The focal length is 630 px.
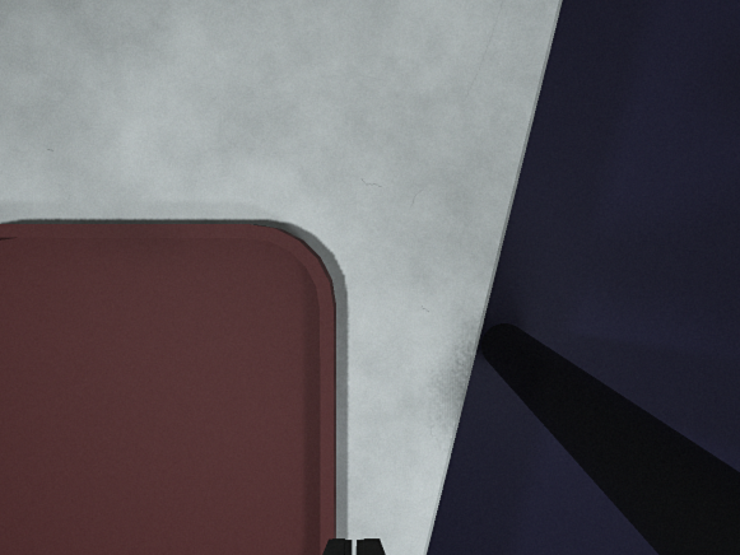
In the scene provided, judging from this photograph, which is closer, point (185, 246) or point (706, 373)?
point (185, 246)

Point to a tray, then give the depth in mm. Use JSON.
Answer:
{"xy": [140, 404], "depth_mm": 314}

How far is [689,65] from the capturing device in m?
1.205

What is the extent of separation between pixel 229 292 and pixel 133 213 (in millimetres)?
62

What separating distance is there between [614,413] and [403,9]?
1.580 ft

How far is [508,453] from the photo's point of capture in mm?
1260

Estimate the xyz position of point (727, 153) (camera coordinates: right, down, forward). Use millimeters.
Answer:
(680, -236, 1216)

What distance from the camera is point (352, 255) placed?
31.1 cm

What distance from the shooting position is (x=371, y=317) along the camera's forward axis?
31.3 centimetres

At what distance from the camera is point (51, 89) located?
1.003 ft

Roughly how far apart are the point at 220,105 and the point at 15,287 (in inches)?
5.34

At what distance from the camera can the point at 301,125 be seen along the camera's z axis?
1.006 feet

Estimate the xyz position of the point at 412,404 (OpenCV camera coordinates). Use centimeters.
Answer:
(2.1, 6.3, 31.6)

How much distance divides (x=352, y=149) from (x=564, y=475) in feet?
3.702

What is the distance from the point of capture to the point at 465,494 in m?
1.266

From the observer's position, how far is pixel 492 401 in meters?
1.252
